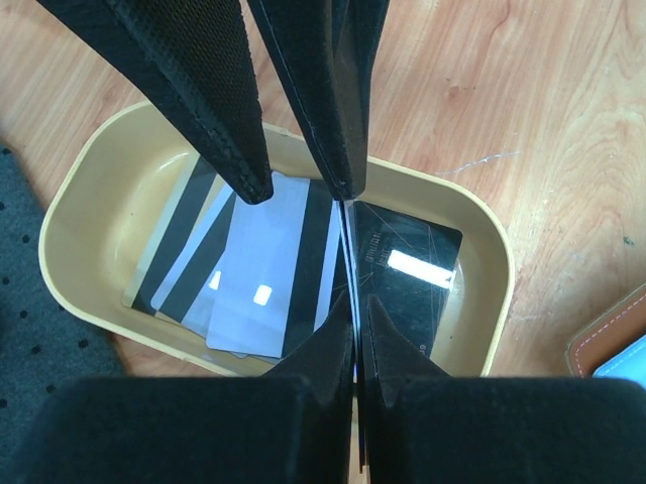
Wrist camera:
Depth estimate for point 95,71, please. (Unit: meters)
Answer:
Approximately 0.264 meters
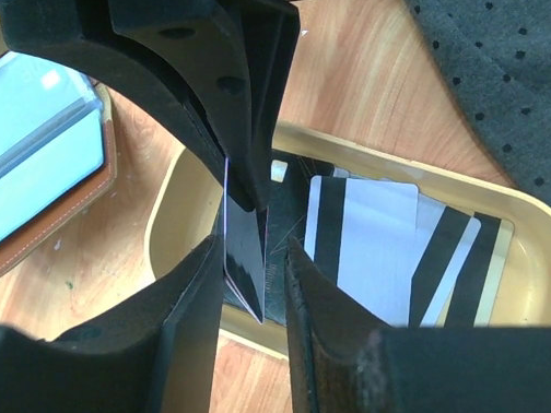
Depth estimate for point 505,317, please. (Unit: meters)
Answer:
Approximately 0.229 meters
